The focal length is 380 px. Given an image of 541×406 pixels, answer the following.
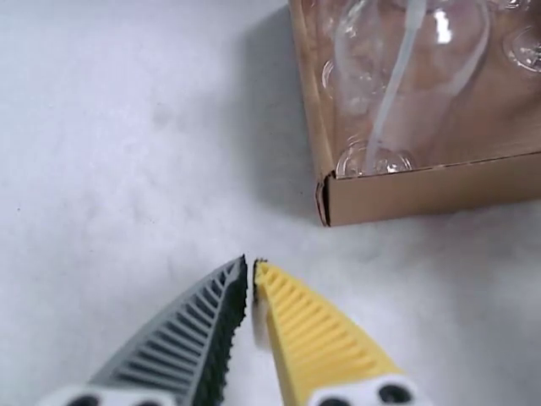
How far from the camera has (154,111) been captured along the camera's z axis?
19.3 centimetres

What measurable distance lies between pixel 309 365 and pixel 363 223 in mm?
85

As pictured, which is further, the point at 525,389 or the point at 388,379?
the point at 525,389

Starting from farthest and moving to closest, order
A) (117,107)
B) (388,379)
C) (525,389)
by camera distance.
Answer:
1. (117,107)
2. (525,389)
3. (388,379)

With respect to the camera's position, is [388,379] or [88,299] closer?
[388,379]

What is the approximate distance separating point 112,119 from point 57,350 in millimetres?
108

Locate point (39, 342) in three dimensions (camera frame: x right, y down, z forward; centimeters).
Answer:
(-9.2, 5.9, 15.8)

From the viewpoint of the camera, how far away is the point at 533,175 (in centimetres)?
13.5

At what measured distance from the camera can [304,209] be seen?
0.551 feet

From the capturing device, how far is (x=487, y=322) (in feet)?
0.47

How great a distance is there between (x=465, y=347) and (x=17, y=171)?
0.21m

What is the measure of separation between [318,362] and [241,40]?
16.9 centimetres

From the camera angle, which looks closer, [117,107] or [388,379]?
[388,379]

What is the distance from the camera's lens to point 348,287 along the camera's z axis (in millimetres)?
155

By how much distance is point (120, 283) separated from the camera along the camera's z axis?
0.16 metres

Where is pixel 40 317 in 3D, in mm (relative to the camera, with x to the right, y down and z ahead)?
(-93, 49, 162)

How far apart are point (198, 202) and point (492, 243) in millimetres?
124

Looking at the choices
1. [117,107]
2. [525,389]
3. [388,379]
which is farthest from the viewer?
[117,107]

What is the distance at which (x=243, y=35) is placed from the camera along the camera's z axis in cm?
20.5

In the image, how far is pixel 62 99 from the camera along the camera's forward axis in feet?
0.66

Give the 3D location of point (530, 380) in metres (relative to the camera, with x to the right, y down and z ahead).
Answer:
(0.097, 0.065, 0.137)

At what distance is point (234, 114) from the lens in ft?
0.62

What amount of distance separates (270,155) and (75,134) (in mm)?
98
